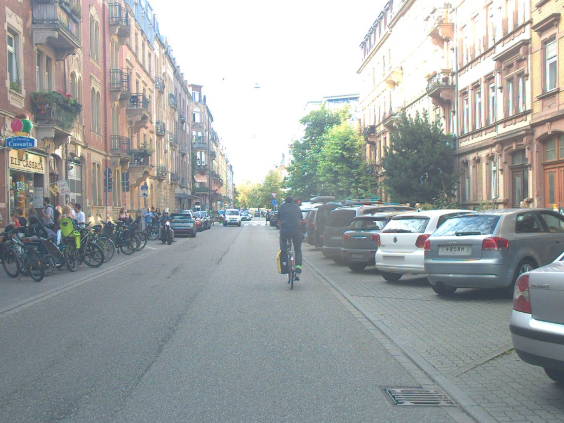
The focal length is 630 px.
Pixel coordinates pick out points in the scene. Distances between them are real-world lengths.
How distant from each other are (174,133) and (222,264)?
4796cm

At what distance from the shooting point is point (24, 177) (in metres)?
22.3

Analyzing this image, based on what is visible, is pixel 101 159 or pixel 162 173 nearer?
pixel 101 159

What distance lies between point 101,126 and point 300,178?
3589cm

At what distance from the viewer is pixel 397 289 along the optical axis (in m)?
12.0

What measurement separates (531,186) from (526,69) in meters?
4.80

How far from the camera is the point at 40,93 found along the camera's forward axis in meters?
22.7

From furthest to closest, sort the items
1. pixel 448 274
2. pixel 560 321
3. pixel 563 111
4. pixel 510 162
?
pixel 510 162, pixel 563 111, pixel 448 274, pixel 560 321

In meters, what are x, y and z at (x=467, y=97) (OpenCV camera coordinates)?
(10.47, -6.15, 35.88)

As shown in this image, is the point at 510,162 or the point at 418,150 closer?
the point at 510,162

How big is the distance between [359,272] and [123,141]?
2559 centimetres

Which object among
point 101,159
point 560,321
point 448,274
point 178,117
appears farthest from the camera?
point 178,117

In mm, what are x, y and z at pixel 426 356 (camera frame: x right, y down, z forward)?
(1527, 1468, 6711)

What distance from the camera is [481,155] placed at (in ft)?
109

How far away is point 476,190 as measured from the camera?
34392 millimetres

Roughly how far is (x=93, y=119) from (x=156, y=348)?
26848 mm

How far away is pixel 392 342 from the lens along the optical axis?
7.57m

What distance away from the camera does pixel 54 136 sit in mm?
23270

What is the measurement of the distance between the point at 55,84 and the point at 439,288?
19.6m

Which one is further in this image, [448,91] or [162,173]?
[162,173]

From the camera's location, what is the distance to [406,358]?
6.76 m

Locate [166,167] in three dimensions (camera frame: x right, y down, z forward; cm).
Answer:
(-1080, -390, 5814)

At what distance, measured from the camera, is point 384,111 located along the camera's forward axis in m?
57.3
